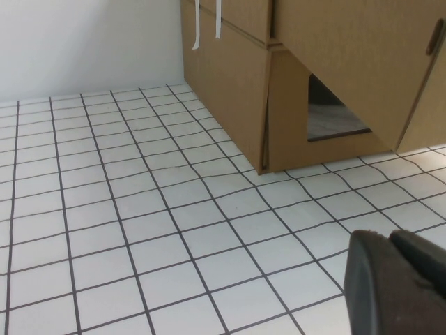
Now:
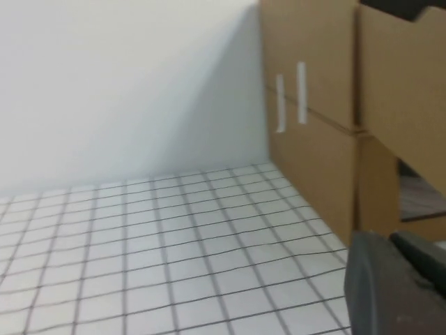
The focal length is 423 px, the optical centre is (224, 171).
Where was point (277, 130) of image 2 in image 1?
[193, 47]
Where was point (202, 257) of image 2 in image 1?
[104, 181]
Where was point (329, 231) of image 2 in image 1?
[238, 153]
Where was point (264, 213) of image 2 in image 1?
[174, 135]
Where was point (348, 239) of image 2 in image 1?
[257, 159]
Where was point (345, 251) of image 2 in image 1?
[254, 172]
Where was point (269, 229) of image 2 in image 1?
[178, 152]
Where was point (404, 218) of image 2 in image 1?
[311, 138]
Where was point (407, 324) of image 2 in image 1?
on the gripper
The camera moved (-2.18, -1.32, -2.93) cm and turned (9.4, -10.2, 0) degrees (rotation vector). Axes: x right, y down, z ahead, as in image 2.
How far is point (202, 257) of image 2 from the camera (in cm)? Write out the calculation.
Same point in image 1: (104, 181)
Lens distortion: small
Corrected for the turn = (104, 181) rotated by (-9.4, 10.2, 0) degrees = (181, 250)
Disparity in x = 181 − 202 = -21 px
Pixels from centre = 181 − 224 = -43 px
Depth = (focal length × move right − pixels from centre × move ahead) ÷ disparity = (423 × (-2.18) − (-43) × (-2.93)) ÷ (-21) = (-922.14 − 125.99) ÷ (-21) = -1048.13 ÷ (-21) = 49.9 cm
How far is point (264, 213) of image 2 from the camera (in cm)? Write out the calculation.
Same point in image 1: (174, 135)
Lens distortion: small
Corrected for the turn = (174, 135) rotated by (-9.4, 10.2, 0) degrees = (250, 205)
Disparity in x = 250 − 264 = -14 px
Pixels from centre = 250 − 224 = 26 px
Depth = (focal length × move right − pixels from centre × move ahead) ÷ disparity = (423 × (-2.18) − 26 × (-2.93)) ÷ (-14) = (-922.14 − (-76.18)) ÷ (-14) = -845.96 ÷ (-14) = 60.4 cm
